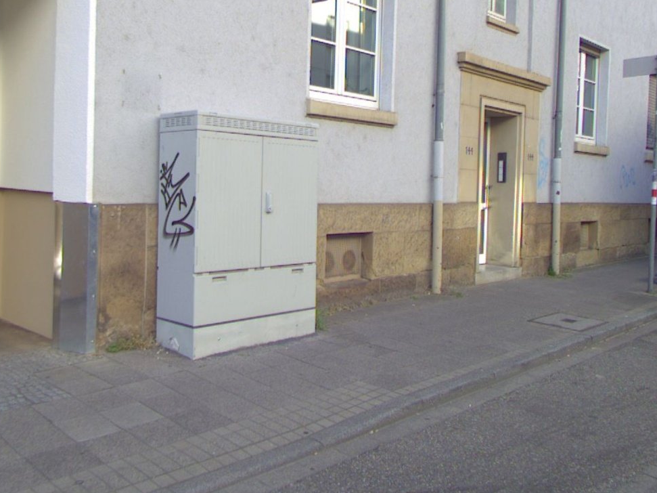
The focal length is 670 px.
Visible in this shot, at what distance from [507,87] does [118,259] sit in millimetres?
6635

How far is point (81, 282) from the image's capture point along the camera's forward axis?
501cm

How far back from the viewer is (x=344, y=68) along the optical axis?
26.5ft

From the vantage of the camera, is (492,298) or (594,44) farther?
(594,44)

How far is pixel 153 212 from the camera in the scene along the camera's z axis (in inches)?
209

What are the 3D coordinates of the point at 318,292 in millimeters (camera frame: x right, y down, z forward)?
(-110, 444, 6962)

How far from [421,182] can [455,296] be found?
54.2 inches

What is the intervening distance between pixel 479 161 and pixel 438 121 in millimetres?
2953

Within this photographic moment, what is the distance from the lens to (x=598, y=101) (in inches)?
509

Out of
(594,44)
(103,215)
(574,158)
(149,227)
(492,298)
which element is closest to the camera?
(103,215)

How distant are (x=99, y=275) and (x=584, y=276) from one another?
7.95m

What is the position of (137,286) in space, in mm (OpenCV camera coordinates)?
(-1528, 312, 5286)

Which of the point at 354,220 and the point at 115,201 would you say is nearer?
the point at 115,201

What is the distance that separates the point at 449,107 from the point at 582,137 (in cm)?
423

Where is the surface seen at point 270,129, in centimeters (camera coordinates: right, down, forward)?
(-48, -94, 555)

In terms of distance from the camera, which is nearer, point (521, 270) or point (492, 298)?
point (492, 298)

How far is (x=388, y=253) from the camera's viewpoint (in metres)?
7.85

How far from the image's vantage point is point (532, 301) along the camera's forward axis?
8.26 meters

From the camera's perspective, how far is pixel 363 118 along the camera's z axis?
7320 mm

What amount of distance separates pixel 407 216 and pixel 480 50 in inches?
100

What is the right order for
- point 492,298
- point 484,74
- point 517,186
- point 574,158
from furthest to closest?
point 574,158 → point 517,186 → point 484,74 → point 492,298

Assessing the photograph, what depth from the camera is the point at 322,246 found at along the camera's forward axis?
6971 millimetres

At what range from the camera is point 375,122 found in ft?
24.8
